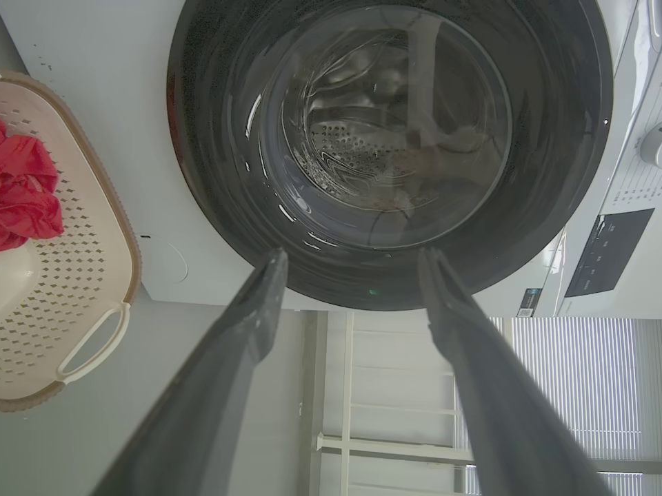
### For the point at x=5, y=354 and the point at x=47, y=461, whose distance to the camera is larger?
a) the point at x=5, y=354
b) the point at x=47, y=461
b) the point at x=47, y=461

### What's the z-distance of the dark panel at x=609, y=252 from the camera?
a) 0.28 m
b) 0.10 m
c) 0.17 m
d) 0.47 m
d) 0.47 m

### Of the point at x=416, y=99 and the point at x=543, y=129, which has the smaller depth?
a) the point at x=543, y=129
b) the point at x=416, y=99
a) the point at x=543, y=129

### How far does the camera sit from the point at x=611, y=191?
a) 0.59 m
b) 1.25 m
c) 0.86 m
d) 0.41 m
d) 0.41 m

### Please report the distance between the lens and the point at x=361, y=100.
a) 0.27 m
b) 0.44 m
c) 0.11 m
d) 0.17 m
b) 0.44 m

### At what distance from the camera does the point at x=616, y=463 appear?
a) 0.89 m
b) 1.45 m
b) 1.45 m

